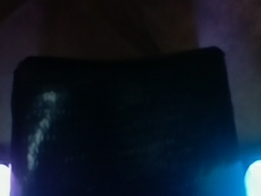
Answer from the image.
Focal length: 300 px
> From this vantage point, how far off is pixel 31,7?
7.1 centimeters
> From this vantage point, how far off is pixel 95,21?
7.4 centimeters
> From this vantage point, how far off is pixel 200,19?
7.2 centimeters
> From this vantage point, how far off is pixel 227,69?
7.7 centimeters
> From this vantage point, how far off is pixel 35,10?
7.1 centimeters
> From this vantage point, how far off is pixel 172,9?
7.1 centimeters
